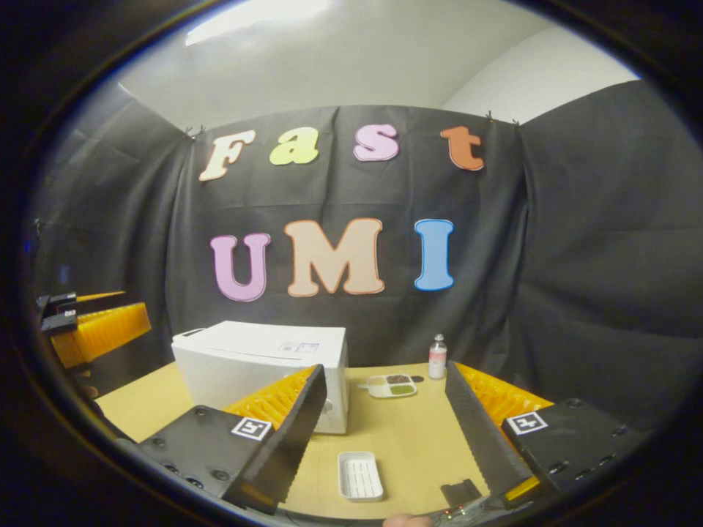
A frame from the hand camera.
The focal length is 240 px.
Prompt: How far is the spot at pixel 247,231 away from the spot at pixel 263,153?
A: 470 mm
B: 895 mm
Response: A

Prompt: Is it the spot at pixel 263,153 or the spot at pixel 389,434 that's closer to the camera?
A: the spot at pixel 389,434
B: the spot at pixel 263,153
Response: A

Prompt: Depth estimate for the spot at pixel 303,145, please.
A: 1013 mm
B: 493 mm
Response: A

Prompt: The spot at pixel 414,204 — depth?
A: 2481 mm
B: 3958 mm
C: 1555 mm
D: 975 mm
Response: D

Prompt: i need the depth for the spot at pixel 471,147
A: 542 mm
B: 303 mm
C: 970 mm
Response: C

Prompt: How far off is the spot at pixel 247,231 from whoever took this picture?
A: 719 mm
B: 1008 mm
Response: B

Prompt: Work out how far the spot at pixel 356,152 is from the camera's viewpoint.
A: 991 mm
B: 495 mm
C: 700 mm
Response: A

